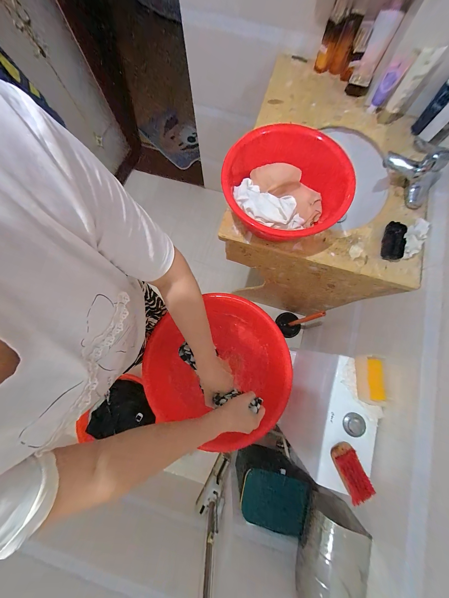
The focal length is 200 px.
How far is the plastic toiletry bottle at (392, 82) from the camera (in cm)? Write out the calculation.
Opposite edges: (411, 52), (370, 112)
Physical size across the line of sight: about 22.2 cm
Size in the image = sqrt((411 - 370)^2 + (112 - 52)^2) = 73 px
Distance = focal length * physical size / size in the image = 200 * 22.2 / 73 = 60.8 cm
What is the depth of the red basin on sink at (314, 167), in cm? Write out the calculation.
Opposite edges: (220, 182), (355, 182)
Physical size across the line of sight: about 36.7 cm
Size in the image = 355 - 220 = 135 px
Distance = focal length * physical size / size in the image = 200 * 36.7 / 135 = 54.4 cm
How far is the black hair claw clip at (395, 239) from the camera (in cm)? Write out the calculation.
Opposite edges: (397, 221), (390, 261)
Physical size across the line of sight: about 11.4 cm
Size in the image = sqrt((397 - 390)^2 + (261 - 221)^2) = 41 px
Distance = focal length * physical size / size in the image = 200 * 11.4 / 41 = 55.6 cm
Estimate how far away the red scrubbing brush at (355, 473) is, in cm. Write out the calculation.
Opposite edges: (337, 443), (365, 501)
Physical size across the line of sight: about 16.6 cm
Size in the image = sqrt((365 - 337)^2 + (501 - 443)^2) = 64 px
Distance = focal length * physical size / size in the image = 200 * 16.6 / 64 = 51.9 cm
